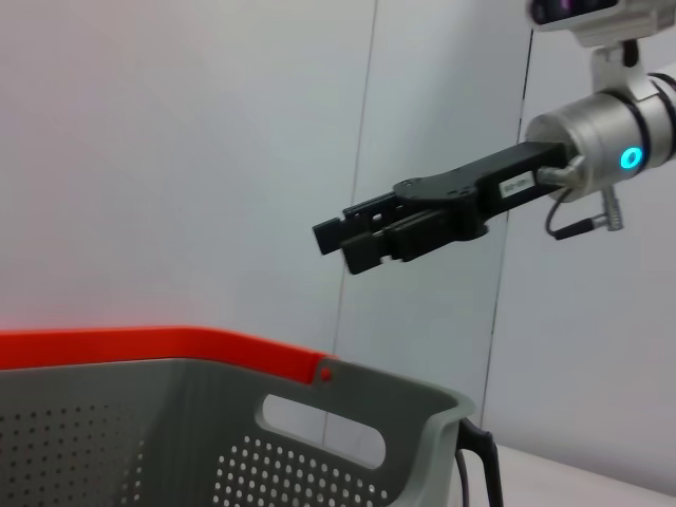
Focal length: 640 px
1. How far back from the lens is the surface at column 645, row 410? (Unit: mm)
880 mm
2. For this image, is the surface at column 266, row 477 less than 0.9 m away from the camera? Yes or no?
Yes
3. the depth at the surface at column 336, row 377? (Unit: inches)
17.3 in
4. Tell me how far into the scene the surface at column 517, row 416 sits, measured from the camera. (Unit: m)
0.974 m
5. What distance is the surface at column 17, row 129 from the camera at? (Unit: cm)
40.0 cm
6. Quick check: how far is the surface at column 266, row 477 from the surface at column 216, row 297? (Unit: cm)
15.9 cm
